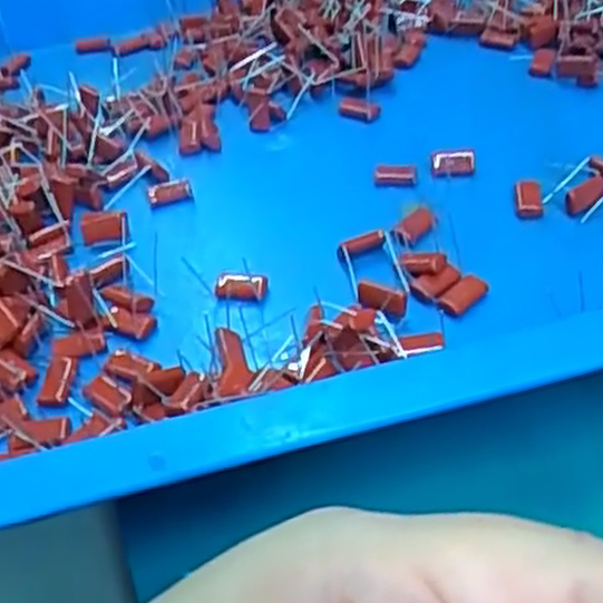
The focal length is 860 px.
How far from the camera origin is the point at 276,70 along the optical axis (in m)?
0.357

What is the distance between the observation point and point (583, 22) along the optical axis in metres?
0.376

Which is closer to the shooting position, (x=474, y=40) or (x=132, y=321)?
(x=132, y=321)

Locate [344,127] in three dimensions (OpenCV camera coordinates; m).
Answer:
(0.017, -0.068, 0.340)

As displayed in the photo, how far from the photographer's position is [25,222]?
11.73 inches

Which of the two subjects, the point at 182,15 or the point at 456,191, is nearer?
the point at 456,191

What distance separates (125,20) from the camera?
1.404 ft

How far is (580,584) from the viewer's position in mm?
115

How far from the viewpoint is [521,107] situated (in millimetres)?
344

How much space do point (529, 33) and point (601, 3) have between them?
0.034 metres

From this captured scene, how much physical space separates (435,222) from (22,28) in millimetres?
248

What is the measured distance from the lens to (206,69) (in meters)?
0.379

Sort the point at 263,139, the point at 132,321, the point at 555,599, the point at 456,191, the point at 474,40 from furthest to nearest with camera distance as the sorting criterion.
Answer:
the point at 474,40 → the point at 263,139 → the point at 456,191 → the point at 132,321 → the point at 555,599

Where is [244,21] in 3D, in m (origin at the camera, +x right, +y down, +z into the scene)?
(-0.026, -0.130, 0.409)

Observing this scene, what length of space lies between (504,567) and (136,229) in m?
0.217

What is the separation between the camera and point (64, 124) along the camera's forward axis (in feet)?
1.165

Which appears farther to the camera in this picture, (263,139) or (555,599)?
(263,139)

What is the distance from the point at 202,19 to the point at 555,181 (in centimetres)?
20.6

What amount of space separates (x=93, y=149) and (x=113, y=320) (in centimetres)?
8.9

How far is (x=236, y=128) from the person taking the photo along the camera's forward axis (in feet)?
1.130

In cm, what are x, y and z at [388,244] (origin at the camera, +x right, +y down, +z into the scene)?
(2.9, -1.9, 28.2)

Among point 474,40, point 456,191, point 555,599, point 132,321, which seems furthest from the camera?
point 474,40

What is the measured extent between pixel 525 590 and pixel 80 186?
0.789 feet
